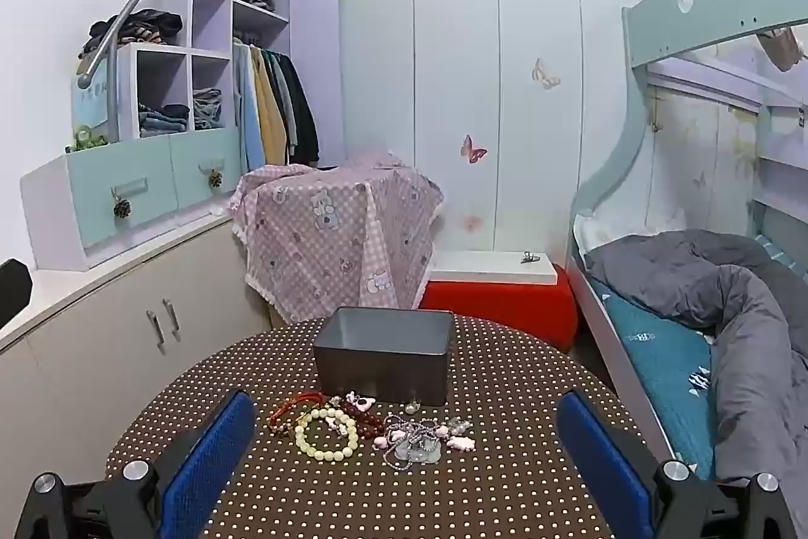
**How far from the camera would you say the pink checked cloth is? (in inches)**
45.3 inches

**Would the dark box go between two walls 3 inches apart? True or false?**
False

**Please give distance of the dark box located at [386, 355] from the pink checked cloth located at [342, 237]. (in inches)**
32.4 inches

